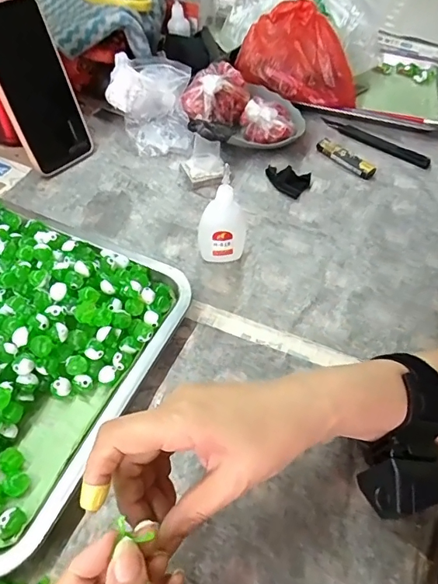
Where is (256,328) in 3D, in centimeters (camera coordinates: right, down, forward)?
(3.3, 3.2, 39.2)

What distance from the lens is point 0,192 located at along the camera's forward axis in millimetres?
478

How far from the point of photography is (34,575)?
10.63 inches

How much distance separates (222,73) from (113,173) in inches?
7.42

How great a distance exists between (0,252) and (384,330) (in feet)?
1.133

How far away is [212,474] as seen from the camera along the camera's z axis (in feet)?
0.743

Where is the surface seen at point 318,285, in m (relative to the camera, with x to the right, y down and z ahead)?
(0.096, -0.006, 0.425)

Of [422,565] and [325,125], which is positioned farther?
[325,125]

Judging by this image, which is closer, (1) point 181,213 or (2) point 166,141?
(1) point 181,213

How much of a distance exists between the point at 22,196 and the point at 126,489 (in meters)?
0.360

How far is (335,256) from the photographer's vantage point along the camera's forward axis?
17.68 inches

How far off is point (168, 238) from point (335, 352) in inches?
7.84

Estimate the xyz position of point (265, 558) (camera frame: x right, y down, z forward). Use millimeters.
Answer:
(30, 170, 283)

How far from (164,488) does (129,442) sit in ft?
0.206

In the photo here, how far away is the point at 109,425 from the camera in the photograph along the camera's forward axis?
21.9cm

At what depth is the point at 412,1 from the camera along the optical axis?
98.3cm

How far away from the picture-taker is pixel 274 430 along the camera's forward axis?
232mm

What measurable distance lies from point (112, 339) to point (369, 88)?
0.553 m

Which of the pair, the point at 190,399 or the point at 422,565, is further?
the point at 422,565

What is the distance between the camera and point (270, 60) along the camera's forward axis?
57.7 centimetres

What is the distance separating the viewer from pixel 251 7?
660mm

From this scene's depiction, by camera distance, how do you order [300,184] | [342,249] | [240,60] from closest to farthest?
[342,249] < [300,184] < [240,60]

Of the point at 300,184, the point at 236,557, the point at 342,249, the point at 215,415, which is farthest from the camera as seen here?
the point at 300,184
